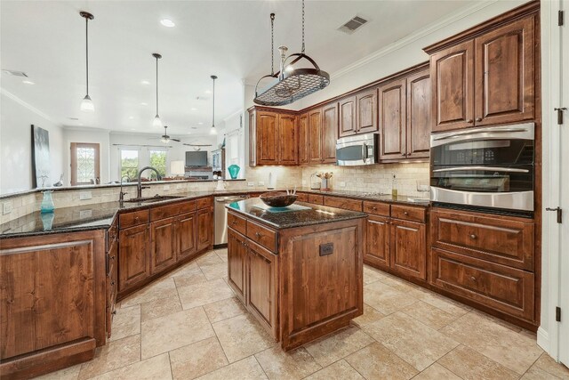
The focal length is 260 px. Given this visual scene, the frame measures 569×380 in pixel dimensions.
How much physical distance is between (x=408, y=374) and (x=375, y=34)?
377 centimetres

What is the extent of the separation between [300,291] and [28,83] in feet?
22.1

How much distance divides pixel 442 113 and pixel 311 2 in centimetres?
182

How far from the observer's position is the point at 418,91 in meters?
3.18

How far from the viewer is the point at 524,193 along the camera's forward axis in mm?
2051

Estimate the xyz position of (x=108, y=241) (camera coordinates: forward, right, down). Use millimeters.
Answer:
(1911, -1302, 382)

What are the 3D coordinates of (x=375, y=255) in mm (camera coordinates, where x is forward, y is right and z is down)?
(3369, 1191, 860)

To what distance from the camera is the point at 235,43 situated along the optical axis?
12.0 feet

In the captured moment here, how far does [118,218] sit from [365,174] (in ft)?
11.7

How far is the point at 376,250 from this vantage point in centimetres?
335

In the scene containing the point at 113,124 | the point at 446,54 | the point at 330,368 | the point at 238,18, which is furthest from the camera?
the point at 113,124

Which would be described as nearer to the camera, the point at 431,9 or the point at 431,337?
the point at 431,337

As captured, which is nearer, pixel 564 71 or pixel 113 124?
pixel 564 71

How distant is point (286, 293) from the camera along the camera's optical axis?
1760 mm

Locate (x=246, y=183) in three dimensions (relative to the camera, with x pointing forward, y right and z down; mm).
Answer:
(5328, -781, -129)

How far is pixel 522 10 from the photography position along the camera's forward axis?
6.76 feet

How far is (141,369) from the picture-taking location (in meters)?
1.69

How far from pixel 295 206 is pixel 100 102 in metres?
6.85

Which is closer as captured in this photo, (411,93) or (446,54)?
(446,54)

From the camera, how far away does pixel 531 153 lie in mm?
2021

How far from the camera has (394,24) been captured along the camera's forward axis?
324 cm

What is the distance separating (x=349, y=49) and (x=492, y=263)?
3.34 meters

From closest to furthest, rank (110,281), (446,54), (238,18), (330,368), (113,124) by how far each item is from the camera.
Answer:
(330,368)
(110,281)
(446,54)
(238,18)
(113,124)
